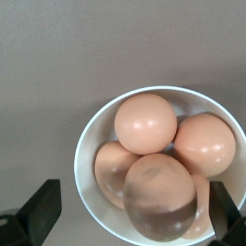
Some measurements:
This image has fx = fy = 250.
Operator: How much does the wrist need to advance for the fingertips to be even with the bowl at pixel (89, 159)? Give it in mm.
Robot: 22 mm
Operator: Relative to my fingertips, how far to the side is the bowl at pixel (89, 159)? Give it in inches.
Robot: 1.4 in left
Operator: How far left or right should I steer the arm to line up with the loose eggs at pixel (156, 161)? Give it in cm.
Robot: 1.2 cm right
